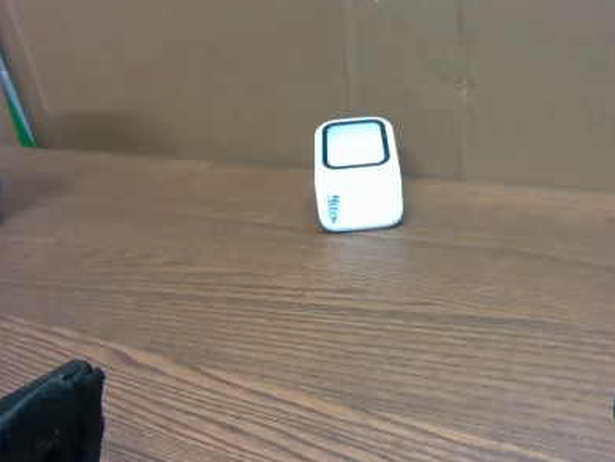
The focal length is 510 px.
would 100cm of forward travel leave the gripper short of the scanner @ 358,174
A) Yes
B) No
B
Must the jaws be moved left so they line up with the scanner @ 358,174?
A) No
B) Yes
B
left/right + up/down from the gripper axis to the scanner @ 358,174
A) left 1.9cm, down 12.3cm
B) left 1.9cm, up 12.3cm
A
